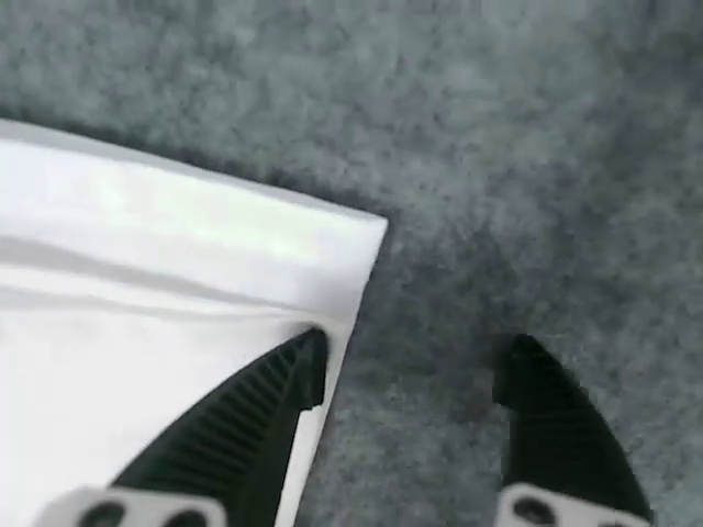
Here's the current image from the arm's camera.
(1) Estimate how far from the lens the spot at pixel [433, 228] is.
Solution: 0.117 metres.
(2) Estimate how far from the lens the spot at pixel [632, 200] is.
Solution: 0.117 metres.
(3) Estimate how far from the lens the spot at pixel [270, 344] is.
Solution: 0.128 metres.
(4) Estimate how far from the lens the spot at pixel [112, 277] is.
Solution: 0.120 metres.
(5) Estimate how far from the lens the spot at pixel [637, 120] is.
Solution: 0.110 metres.
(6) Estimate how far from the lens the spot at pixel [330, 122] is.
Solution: 0.108 metres.
